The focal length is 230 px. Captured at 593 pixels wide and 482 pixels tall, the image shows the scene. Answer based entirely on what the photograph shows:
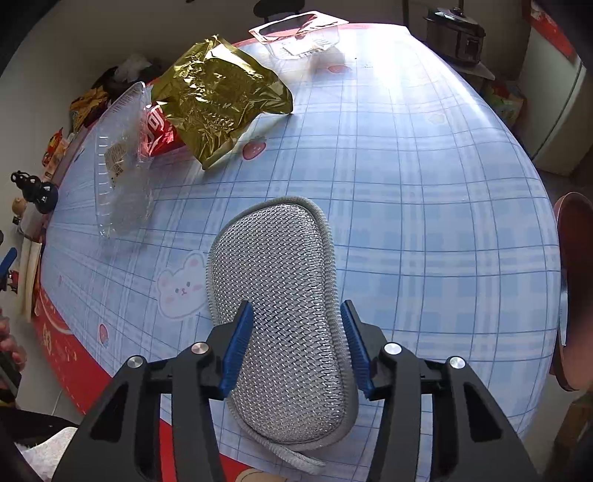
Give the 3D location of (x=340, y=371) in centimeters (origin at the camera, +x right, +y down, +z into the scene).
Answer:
(2.3, 6.4, 10.3)

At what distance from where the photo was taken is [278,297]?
12.5 cm

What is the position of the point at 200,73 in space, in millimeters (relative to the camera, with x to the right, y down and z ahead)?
(-96, -174, 166)

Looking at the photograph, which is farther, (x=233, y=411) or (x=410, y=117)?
(x=410, y=117)

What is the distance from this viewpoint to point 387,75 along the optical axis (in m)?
0.197

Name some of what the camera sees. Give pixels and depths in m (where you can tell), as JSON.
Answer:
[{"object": "crumpled gold bag", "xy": [222, 96], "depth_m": 0.179}, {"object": "clear plastic container", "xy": [118, 162]}, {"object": "blue checked table", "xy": [426, 185], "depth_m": 0.143}, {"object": "clear blister tray", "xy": [300, 33]}, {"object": "brown basin", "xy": [576, 289]}, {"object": "red wrapper", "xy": [159, 130], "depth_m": 0.216}]

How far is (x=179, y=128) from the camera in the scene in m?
0.182

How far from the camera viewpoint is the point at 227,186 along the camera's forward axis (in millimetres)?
195

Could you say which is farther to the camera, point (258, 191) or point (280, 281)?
point (258, 191)

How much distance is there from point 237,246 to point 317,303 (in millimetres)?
65

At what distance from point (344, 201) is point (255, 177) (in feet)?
0.263

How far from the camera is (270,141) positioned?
199 millimetres

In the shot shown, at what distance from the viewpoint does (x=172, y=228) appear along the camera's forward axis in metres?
0.198

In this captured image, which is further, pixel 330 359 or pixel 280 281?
pixel 280 281

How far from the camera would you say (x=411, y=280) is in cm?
12.8

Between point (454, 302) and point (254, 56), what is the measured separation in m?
0.445

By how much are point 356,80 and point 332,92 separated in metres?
0.037

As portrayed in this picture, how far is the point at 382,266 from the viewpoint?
138 millimetres
